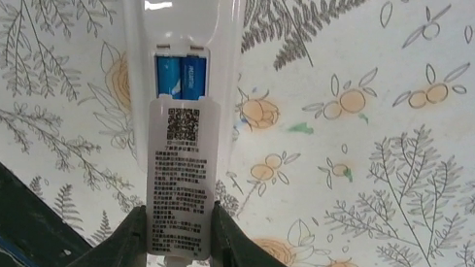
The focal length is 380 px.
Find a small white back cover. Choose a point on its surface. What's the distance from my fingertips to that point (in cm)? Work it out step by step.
Where the fingertips would meet: at (180, 214), depth ≈ 14.9 cm
Small white back cover: at (185, 126), depth ≈ 12.5 cm
Ahead = object depth - fingertip depth = 12.5 - 14.9 = -2.4 cm
Right of the fingertips ≈ 0.2 cm
Down from the fingertips ≈ -3.2 cm
Total distance = √(ahead² + right² + down²) = √((-2.4)² + 0.2² + (-3.2)²) = 4.0 cm
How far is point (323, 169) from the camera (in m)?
0.21
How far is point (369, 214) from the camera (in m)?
0.23
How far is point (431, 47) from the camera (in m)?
0.16
